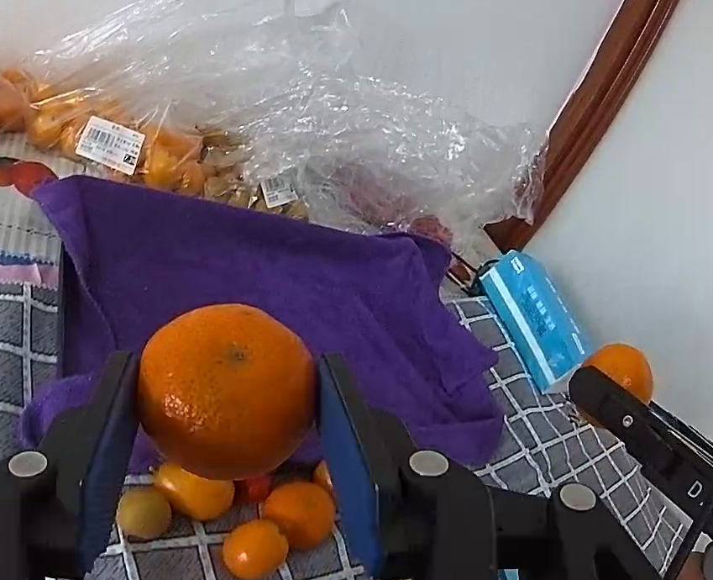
How much distance lies between the surface at 339,232 and the surface at 605,373, point to point (centimetres)? 29.1 centimeters.
Any idea how far the surface at 348,307 is from the surface at 13,366 (centimetres)? 27.5 centimeters.
The surface at 213,493 is how far from the camera (centimetres)? 23.8 centimeters.
Between the surface at 339,232 and the surface at 13,366, which is at greater depth? The surface at 339,232.
